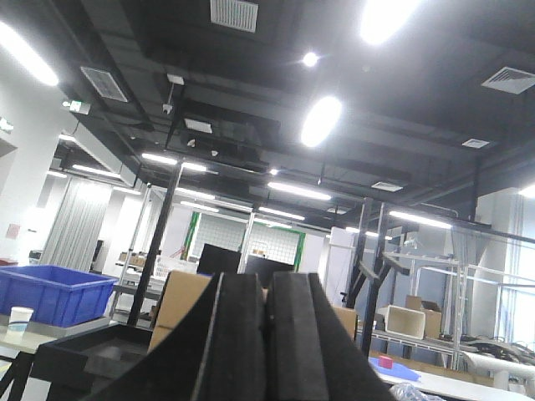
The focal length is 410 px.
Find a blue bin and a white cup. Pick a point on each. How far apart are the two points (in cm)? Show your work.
Blue bin: pixel (65, 296), depth ≈ 143.6 cm
White cup: pixel (19, 317), depth ≈ 135.0 cm
Difference across the image ≈ 11.8 cm
Depth difference = 143.6 - 135.0 = 8.6 cm
Straight-line distance = √(difference across the image² + depth difference²) = √(11.8² + 8.6²) = 14.6 cm
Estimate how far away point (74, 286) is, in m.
1.46
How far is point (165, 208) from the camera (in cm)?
195.9
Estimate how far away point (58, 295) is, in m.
1.44
